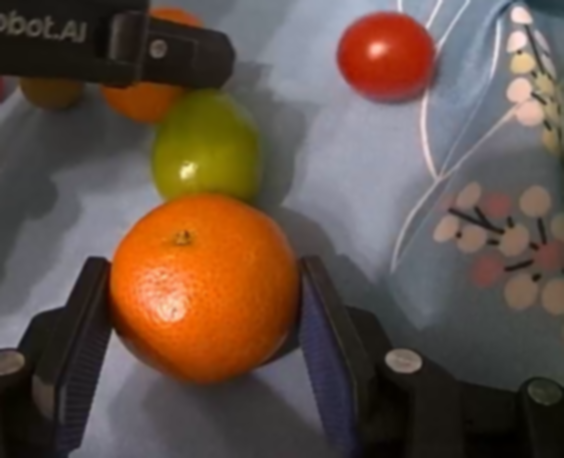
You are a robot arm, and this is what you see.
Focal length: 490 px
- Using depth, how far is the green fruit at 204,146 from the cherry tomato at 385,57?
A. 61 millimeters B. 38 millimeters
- A
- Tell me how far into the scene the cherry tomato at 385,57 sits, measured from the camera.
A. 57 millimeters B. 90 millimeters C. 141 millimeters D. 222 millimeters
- C
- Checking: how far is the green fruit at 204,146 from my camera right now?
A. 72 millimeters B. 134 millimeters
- B
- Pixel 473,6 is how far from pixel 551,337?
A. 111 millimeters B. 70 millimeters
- A
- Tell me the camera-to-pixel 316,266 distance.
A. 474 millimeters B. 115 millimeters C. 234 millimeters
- B
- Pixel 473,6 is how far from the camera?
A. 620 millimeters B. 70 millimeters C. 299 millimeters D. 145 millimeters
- D
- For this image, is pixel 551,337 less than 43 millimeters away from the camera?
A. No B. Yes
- A
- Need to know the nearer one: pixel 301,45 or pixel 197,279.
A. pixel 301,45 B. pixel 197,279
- B
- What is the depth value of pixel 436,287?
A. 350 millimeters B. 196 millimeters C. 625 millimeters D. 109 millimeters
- D
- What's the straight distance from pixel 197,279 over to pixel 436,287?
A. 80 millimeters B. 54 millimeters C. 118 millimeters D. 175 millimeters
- B
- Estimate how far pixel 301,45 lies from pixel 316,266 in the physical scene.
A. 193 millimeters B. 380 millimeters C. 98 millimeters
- C
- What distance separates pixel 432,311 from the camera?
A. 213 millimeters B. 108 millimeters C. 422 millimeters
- B
